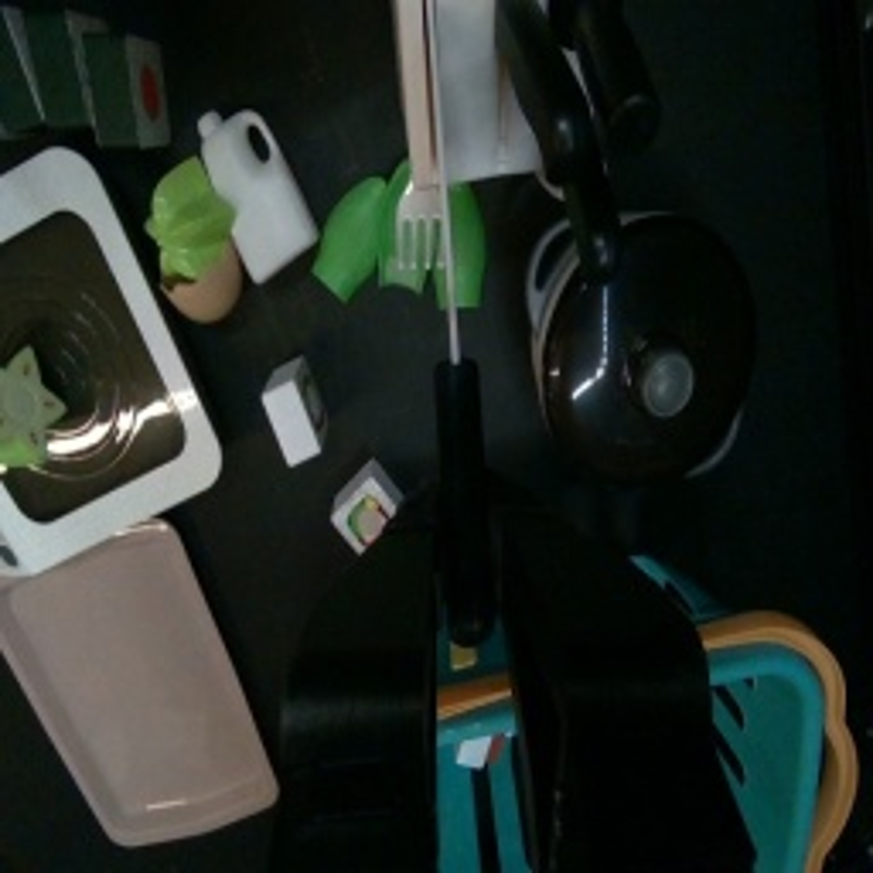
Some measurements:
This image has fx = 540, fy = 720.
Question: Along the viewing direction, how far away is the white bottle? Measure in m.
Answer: 0.278 m

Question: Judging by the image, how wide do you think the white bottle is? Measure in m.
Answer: 0.034 m

